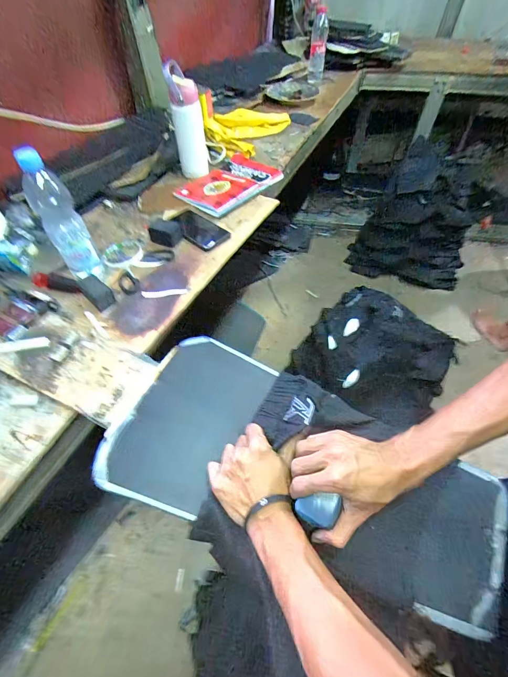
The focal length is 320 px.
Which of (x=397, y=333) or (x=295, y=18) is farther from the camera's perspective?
(x=295, y=18)

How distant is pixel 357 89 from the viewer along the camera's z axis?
1.425m

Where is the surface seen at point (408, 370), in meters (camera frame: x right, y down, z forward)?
(0.457, 0.096, 0.938)

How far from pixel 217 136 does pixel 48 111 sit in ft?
1.952

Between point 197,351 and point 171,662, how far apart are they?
1017 millimetres

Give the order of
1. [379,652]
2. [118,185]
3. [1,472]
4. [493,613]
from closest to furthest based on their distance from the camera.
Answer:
1. [379,652]
2. [493,613]
3. [1,472]
4. [118,185]

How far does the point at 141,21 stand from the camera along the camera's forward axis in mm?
861

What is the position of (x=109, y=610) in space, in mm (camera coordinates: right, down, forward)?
(-440, 828, 964)

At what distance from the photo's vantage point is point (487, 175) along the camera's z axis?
78.50 inches

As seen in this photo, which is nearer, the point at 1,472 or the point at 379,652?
the point at 379,652

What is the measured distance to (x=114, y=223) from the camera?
779mm

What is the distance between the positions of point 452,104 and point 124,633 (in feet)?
8.120

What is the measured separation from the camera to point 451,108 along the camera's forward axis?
154.3cm

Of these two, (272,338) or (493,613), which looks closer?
(493,613)

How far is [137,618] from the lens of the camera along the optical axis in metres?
0.968

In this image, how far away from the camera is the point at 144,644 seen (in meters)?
0.939

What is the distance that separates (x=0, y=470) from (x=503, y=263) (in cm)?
228.7

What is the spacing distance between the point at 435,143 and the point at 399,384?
4.951 ft

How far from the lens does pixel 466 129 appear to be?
1725 millimetres

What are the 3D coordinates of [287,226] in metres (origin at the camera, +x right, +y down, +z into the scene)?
(0.203, -0.667, 1.896)

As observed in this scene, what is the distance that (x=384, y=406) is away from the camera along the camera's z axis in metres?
0.958

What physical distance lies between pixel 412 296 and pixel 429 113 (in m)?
0.861

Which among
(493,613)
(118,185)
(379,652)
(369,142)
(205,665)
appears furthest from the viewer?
(369,142)
